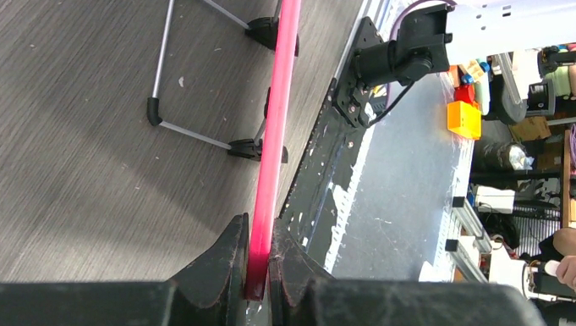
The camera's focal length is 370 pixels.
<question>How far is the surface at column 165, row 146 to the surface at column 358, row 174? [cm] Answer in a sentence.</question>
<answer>The surface at column 165, row 146 and the surface at column 358, row 174 sit about 34.3 cm from each other.</answer>
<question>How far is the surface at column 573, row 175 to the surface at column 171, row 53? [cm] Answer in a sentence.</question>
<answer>The surface at column 573, row 175 and the surface at column 171, row 53 sit about 316.5 cm from each other.</answer>
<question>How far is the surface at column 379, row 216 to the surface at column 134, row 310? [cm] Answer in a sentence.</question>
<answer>The surface at column 379, row 216 and the surface at column 134, row 310 sit about 63.1 cm from each other.</answer>
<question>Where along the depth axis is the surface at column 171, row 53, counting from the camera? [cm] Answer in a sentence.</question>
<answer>The camera sees the surface at column 171, row 53 at a depth of 35.8 cm.</answer>
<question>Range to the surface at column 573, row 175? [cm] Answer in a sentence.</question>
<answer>From where the picture was taken, the surface at column 573, row 175 is about 270.0 cm away.</answer>
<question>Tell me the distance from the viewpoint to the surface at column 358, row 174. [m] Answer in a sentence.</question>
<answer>The estimated depth of the surface at column 358, row 174 from the camera is 0.597 m.</answer>
